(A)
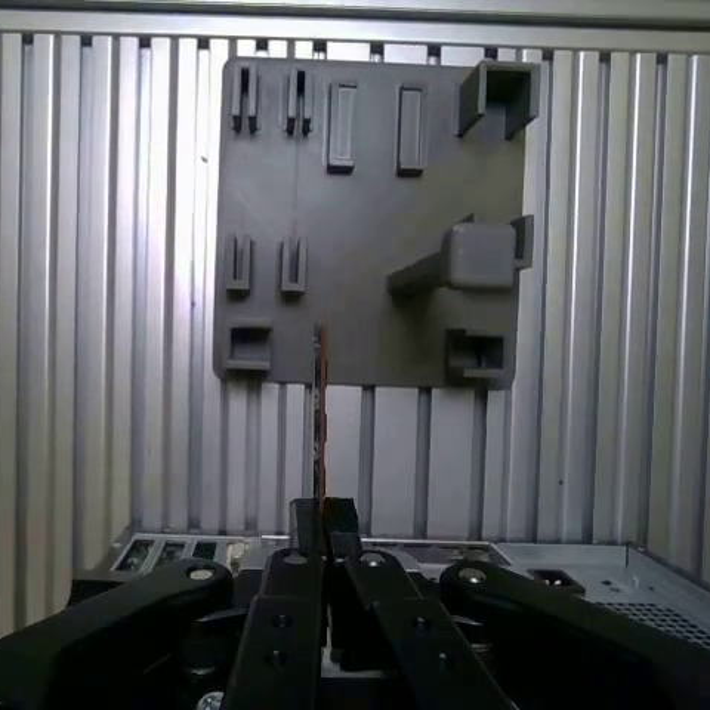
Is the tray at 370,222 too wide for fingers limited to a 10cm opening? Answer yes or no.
Yes.
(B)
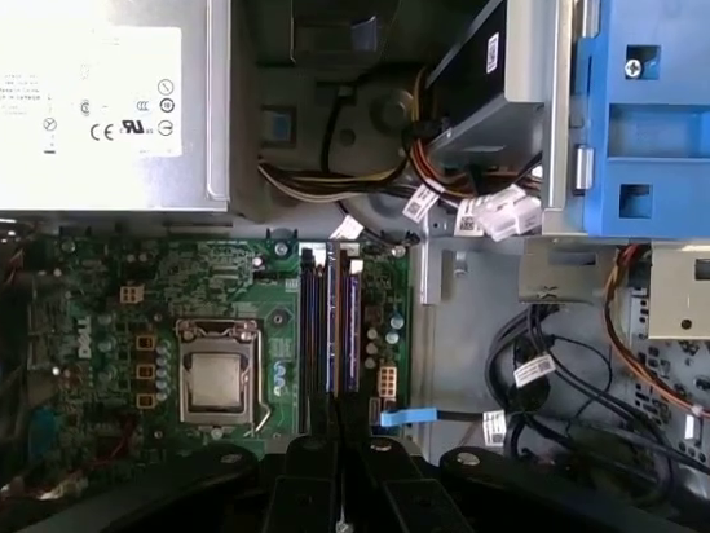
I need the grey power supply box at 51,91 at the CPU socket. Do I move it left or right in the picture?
Right.
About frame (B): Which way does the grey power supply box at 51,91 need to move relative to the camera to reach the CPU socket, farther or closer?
Farther.
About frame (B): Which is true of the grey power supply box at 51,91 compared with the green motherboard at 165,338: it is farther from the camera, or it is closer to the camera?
Closer.
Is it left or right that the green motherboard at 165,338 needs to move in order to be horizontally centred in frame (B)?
Right.
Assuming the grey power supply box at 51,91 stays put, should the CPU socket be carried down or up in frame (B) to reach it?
Up.
